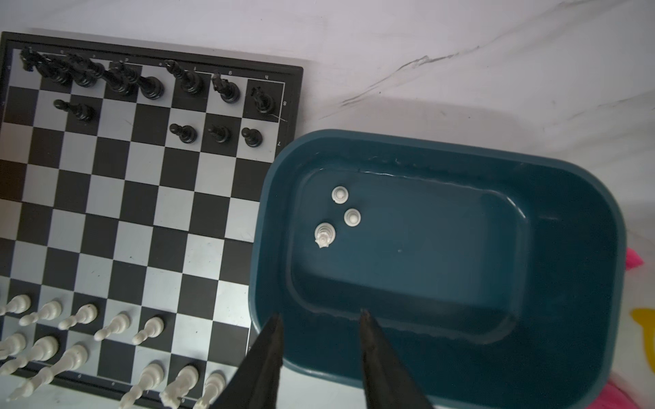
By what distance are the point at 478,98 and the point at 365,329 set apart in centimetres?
23.6

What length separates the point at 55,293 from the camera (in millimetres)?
225

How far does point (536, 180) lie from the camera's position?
0.176 m

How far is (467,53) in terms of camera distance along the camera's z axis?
0.223 m

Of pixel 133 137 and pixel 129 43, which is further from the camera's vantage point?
pixel 129 43

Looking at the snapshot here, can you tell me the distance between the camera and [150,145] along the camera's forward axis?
22.2 centimetres

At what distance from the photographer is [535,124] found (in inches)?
8.52

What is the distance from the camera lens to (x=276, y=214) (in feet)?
0.630

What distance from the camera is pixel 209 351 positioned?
0.213m

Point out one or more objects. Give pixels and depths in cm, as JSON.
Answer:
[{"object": "blue tray", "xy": [460, 247], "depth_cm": 21.6}, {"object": "board", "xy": [142, 212], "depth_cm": 22.0}]

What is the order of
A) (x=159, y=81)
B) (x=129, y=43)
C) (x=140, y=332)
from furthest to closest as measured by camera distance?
(x=129, y=43) > (x=159, y=81) > (x=140, y=332)

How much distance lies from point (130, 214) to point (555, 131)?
411 millimetres

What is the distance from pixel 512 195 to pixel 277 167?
0.213 m

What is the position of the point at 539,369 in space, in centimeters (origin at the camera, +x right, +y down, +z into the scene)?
(17.1, 12.7, 17.7)

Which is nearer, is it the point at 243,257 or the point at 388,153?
the point at 388,153

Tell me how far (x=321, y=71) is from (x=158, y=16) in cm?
18.7

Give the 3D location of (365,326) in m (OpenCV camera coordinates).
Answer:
(0.017, 0.045, 0.083)

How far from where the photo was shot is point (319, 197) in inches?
8.86
